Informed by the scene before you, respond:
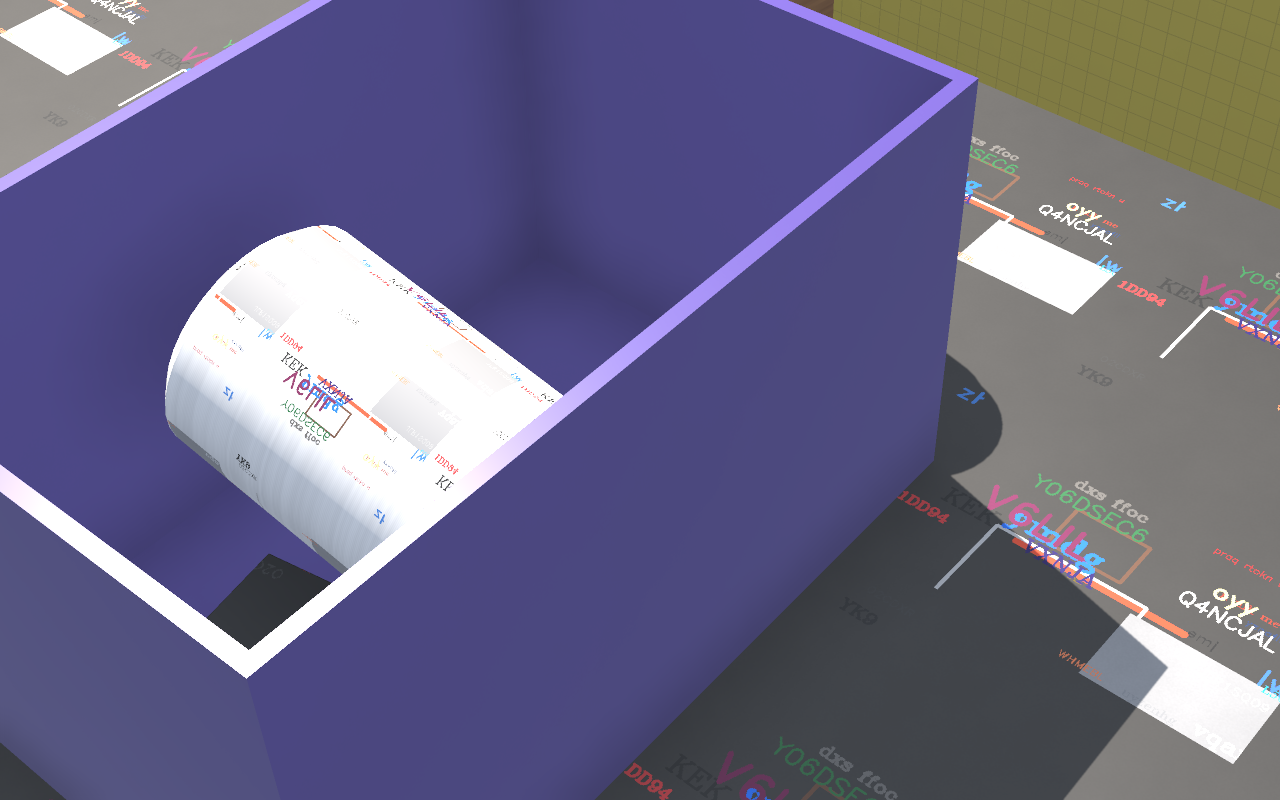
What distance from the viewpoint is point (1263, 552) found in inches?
25.92

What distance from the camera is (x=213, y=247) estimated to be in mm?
629

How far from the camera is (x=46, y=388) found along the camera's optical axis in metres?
0.60

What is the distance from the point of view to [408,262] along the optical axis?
716 mm

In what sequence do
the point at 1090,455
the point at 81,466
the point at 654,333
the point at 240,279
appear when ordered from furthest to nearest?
the point at 1090,455, the point at 81,466, the point at 240,279, the point at 654,333

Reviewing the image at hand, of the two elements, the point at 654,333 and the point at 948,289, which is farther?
the point at 948,289

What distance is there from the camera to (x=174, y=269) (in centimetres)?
61.9

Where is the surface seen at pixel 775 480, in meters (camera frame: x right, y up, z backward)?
(0.043, -0.026, -0.592)

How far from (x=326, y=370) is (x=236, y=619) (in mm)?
101

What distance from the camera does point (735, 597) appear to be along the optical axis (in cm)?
60.8

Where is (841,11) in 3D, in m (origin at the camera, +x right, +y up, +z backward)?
(0.127, 0.244, -1.167)

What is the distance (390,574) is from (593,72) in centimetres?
30.1

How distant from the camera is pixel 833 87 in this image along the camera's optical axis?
0.61 metres

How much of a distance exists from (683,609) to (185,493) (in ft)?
0.67

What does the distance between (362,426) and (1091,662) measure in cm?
25.8

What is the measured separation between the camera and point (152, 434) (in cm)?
64.6

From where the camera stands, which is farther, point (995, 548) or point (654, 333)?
point (995, 548)

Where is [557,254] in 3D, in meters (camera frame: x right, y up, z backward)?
(-0.034, 0.061, -0.774)

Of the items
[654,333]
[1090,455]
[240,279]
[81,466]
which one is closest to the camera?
[654,333]

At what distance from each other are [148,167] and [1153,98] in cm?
64.1

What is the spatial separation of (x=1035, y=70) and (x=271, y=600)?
25.47 inches

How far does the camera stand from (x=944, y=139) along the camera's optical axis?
0.58m

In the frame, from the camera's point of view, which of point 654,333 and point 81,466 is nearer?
point 654,333
